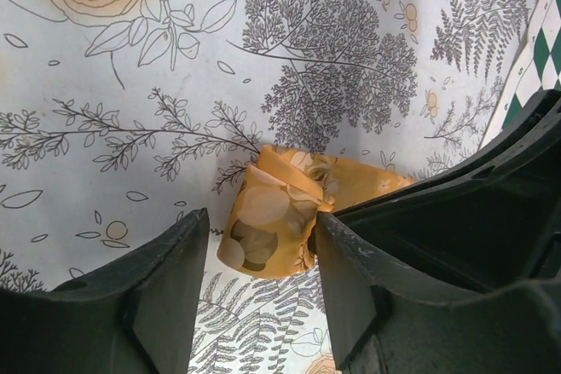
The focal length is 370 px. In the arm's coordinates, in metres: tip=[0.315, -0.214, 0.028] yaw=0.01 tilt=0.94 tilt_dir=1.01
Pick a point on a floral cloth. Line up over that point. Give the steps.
Floral cloth: pixel (299, 182)
Spot straight below the gripper: (259, 219)
Error right in the image: about 0.010 m
Error up in the image: about 0.016 m
Image right, in the arm's axes = (cos(yaw), sin(yaw)) = (cos(0.01), sin(0.01)) = (1.000, 0.010)
Image up, in the arm's axes = (-sin(yaw), cos(yaw)) = (-0.010, 1.000)
Move = error right * image right + error up * image up = 0.010 * (1.000, 0.010) + 0.016 * (-0.010, 1.000) = (0.010, 0.016) m
New position = tip + move = (0.315, -0.214) + (0.010, 0.016) = (0.325, -0.198) m
Length of the move = sqrt(0.010^2 + 0.016^2) = 0.019 m
Already lined up (within 0.02 m)? 0.019 < 0.02, so yes
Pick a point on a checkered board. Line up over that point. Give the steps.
Checkered board: pixel (548, 63)
Spot straight below the gripper: (259, 219)
Error right in the image: about 0.352 m
Error up in the image: about 0.100 m
Image right, in the arm's axes = (cos(yaw), sin(yaw)) = (cos(0.01), sin(0.01)) = (1.000, 0.010)
Image up, in the arm's axes = (-sin(yaw), cos(yaw)) = (-0.010, 1.000)
Move = error right * image right + error up * image up = 0.352 * (1.000, 0.010) + 0.100 * (-0.010, 1.000) = (0.351, 0.104) m
New position = tip + move = (0.315, -0.214) + (0.351, 0.104) = (0.666, -0.110) m
Length of the move = sqrt(0.351^2 + 0.104^2) = 0.366 m
Already lined up (within 0.02 m)? 0.366 >= 0.02, so no
